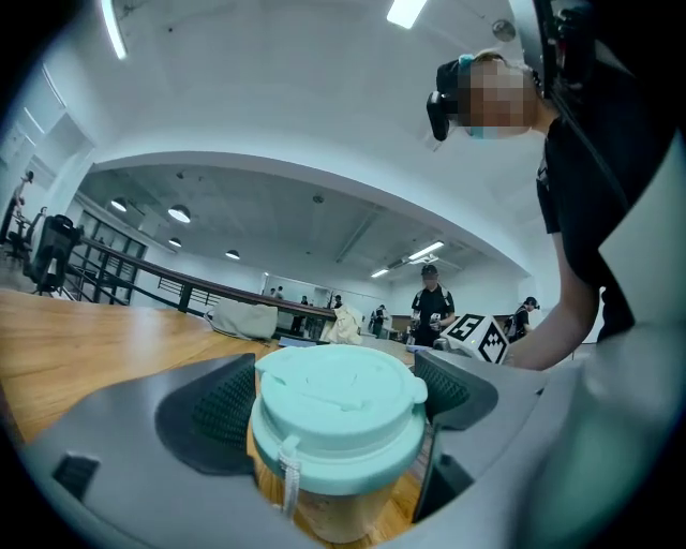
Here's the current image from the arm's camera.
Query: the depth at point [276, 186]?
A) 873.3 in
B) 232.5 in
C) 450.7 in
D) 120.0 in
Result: D
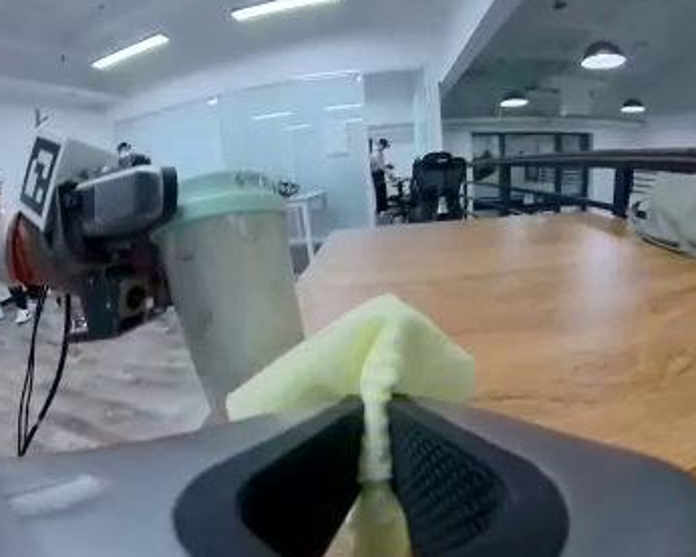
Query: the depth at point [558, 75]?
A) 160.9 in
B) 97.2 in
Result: A
